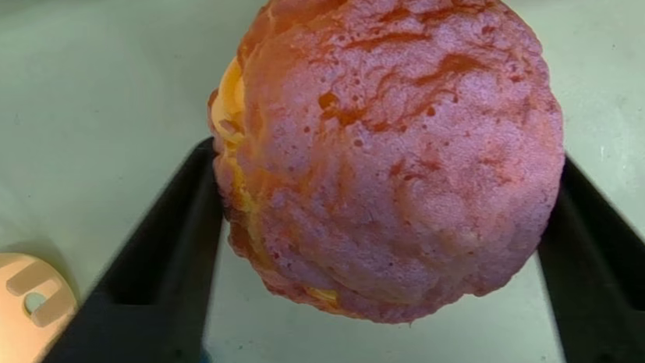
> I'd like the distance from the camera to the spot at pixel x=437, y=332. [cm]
15.2
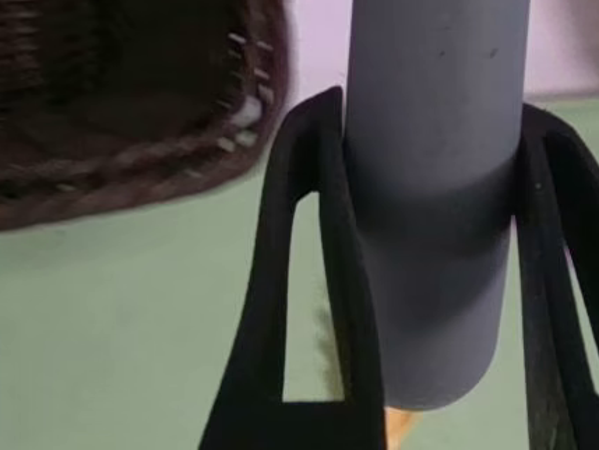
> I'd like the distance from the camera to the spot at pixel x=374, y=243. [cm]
11.9
